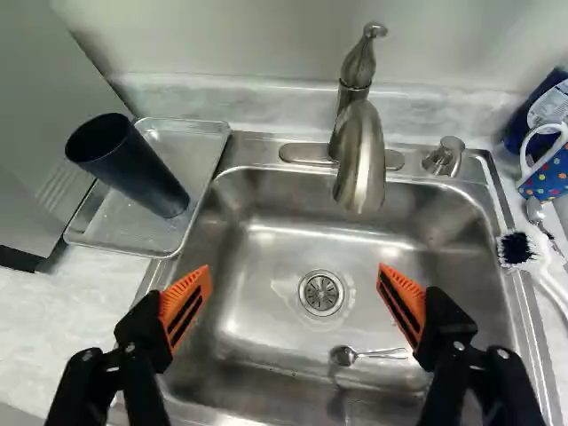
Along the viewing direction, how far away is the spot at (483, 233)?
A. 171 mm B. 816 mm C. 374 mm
C.
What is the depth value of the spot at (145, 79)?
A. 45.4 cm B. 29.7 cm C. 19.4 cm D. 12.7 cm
A.
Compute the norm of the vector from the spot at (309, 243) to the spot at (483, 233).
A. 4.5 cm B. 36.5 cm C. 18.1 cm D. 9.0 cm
B.
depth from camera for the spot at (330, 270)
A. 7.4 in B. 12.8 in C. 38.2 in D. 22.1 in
D.
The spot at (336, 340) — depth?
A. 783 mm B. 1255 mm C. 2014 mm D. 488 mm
D.
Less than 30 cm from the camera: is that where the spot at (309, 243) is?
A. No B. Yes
A.
